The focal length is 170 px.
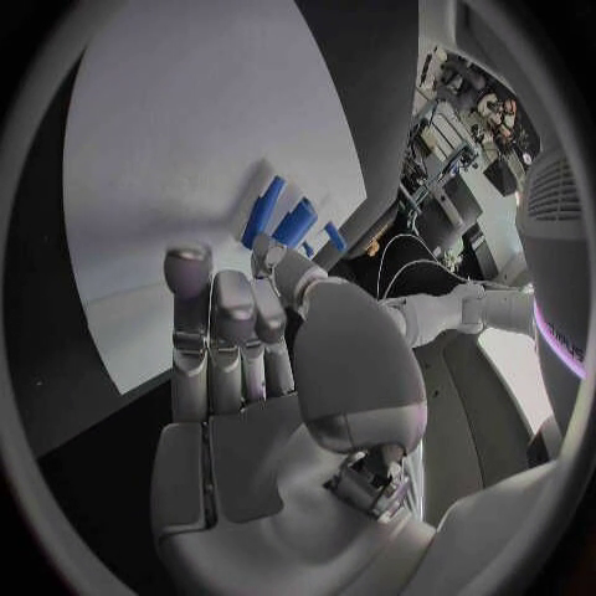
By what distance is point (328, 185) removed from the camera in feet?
0.587

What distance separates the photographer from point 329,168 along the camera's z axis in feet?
0.504

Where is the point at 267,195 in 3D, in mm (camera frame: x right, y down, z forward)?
(-19, -59, 111)

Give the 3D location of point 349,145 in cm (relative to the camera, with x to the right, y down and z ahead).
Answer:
(5.8, -12.6, 14.1)

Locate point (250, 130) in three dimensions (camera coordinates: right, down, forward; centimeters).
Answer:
(-2.5, -7.7, 7.7)

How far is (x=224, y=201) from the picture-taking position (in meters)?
0.107

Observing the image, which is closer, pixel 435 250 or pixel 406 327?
pixel 406 327

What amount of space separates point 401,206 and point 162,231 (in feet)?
5.565

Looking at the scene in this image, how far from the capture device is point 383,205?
1.584 ft

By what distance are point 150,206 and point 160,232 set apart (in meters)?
0.020

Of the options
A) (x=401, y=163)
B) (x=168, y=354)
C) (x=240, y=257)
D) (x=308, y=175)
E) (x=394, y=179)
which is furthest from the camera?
(x=394, y=179)

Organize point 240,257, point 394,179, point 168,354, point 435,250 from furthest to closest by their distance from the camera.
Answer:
point 435,250 > point 394,179 > point 168,354 > point 240,257

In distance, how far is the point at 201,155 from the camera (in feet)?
0.230

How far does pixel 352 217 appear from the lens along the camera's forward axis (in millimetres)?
364

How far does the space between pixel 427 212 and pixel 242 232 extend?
4.661 feet

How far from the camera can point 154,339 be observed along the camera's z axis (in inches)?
6.29

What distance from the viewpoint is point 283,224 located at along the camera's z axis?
0.146m

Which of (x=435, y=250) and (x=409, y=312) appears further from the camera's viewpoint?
(x=435, y=250)

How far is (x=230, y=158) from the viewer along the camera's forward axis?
83 mm

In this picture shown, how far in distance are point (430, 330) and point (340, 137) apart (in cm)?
43.2

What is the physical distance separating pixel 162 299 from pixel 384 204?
24.19 inches

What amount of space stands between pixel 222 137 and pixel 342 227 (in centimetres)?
34.1

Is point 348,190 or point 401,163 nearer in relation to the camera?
point 348,190
